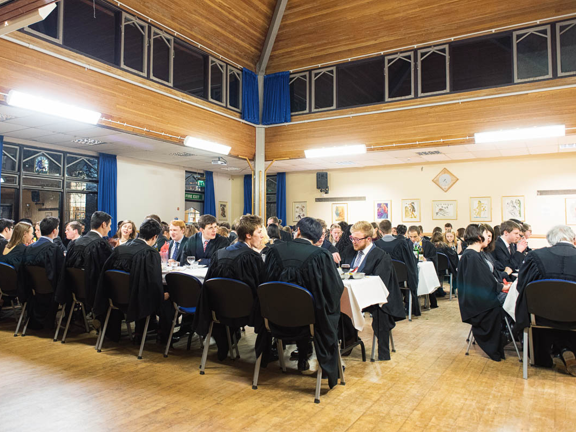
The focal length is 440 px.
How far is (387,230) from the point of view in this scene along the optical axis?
669cm

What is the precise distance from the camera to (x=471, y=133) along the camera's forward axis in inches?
381

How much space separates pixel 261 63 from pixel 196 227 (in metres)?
6.71

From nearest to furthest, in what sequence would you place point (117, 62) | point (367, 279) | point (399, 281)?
point (367, 279) < point (399, 281) < point (117, 62)

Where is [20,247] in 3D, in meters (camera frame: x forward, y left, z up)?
(5.33, 3.33, -0.39)

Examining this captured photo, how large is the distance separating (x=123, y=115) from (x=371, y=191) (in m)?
7.66

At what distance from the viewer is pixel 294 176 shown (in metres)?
14.7

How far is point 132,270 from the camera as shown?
434 cm

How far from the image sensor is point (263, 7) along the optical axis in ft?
34.8

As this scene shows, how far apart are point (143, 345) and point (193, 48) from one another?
7.81 metres

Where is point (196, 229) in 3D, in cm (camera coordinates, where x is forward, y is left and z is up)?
(669, 140, -20)

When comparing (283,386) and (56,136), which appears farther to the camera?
(56,136)

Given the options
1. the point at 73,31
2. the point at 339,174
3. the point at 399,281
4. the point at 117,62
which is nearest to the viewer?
the point at 399,281

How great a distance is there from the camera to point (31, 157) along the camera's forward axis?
940 cm

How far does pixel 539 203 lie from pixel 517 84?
3.44 m

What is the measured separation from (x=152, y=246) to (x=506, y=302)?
3608mm

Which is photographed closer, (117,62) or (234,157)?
(117,62)

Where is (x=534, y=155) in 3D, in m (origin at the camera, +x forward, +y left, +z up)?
(11.30, -6.12, 1.51)

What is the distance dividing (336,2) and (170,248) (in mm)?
7044

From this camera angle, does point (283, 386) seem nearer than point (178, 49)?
Yes

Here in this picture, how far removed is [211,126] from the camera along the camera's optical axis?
410 inches

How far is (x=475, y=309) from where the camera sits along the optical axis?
4591 mm

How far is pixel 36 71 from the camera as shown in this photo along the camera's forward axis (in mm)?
6833
